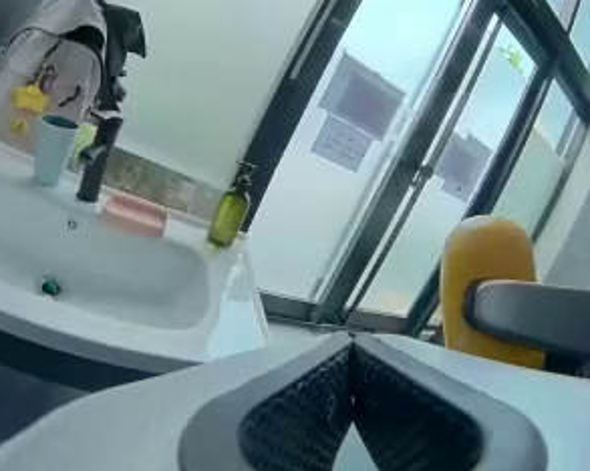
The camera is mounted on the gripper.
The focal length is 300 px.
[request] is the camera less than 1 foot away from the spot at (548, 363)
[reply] Yes
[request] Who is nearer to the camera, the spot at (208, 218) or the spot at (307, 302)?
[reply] The spot at (208, 218)
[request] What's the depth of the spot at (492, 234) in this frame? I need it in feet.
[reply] 0.4 feet
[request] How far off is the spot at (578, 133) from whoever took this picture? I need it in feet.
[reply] 6.6 feet
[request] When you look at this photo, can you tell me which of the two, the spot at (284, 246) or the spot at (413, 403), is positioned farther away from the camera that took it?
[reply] The spot at (284, 246)
